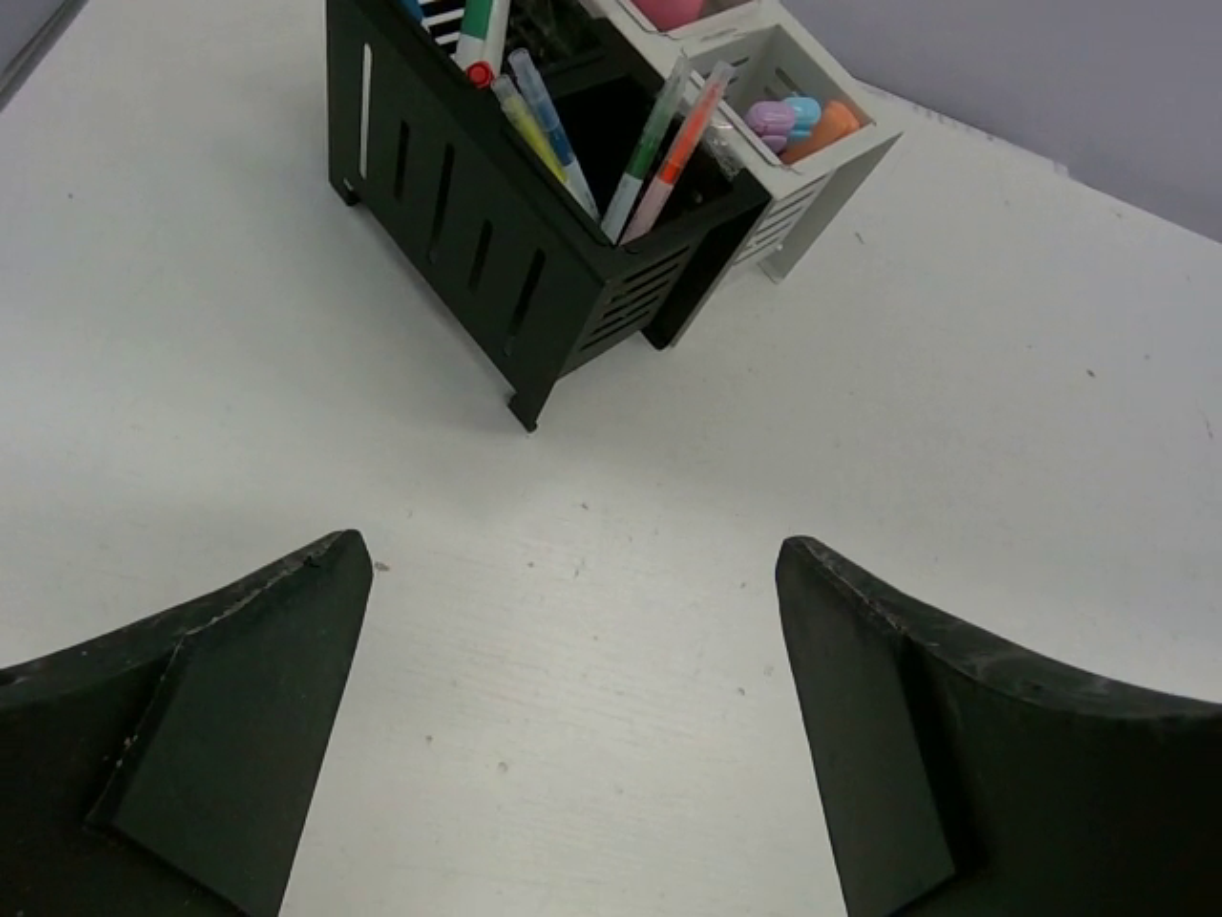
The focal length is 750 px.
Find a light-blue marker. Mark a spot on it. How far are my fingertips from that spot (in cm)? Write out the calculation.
Where the fingertips would meet: at (569, 550), depth ≈ 14.9 cm
Light-blue marker: at (531, 86), depth ≈ 29.9 cm
Forward = object depth - fingertip depth = 29.9 - 14.9 = 15.0 cm
Right of the fingertips ≈ -2.1 cm
Down from the fingertips ≈ -16.8 cm
Straight-line distance = sqrt(forward^2 + right^2 + down^2) = sqrt(15.0^2 + (-2.1)^2 + (-16.8)^2) = 22.6 cm
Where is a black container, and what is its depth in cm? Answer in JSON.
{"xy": [520, 262], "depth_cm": 32.0}
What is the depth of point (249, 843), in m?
0.102
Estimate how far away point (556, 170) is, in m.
0.326
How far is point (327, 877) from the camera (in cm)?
29.3
